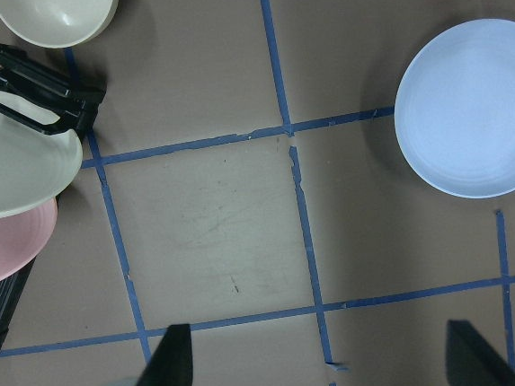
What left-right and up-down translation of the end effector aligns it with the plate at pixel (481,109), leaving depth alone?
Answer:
Just 220mm to the right and 109mm up.
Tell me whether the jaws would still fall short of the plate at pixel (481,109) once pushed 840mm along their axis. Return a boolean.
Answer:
False
